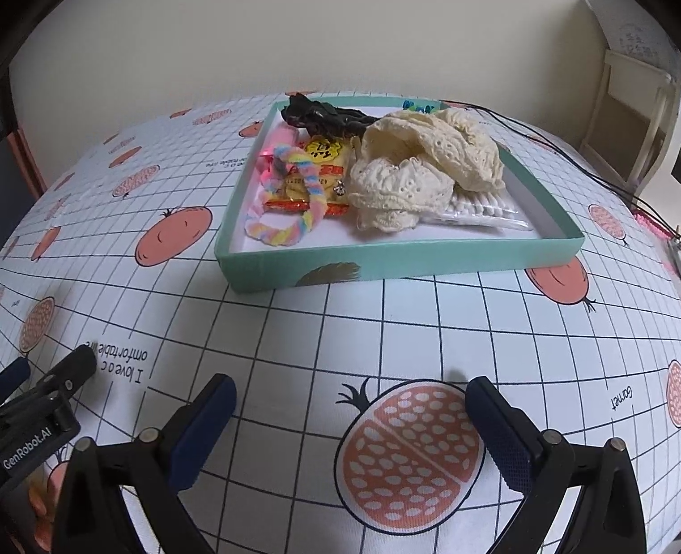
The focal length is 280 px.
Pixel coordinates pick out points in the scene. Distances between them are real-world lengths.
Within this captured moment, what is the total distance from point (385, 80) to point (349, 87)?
7.5cm

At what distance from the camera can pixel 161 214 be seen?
205 millimetres

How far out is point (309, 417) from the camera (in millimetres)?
104

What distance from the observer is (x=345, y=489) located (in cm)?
8.4

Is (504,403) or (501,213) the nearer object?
(504,403)

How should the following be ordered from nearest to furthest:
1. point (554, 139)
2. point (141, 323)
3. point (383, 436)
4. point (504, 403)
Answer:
point (504, 403)
point (383, 436)
point (141, 323)
point (554, 139)

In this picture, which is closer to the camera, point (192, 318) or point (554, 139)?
point (192, 318)

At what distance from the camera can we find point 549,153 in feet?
1.021

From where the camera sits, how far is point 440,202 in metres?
0.138

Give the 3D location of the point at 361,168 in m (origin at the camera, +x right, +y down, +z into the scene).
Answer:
(0.013, -0.070, 0.167)

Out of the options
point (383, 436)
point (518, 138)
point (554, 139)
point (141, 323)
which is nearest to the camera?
point (383, 436)

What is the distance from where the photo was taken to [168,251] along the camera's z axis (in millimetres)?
172

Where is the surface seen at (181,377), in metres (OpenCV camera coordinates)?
(-0.080, 0.048, 0.114)

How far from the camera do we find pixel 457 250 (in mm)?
134

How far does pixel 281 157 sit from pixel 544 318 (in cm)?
18.8

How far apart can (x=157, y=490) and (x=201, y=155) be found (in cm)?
33.5

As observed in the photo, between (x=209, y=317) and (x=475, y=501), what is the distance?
158 mm

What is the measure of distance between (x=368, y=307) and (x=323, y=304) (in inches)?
0.90

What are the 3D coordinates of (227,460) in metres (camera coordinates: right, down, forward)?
(-0.049, 0.076, 0.090)

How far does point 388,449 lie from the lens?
0.308ft

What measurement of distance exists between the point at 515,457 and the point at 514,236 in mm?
163

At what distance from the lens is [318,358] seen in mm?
121

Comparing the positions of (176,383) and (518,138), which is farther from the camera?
(518,138)
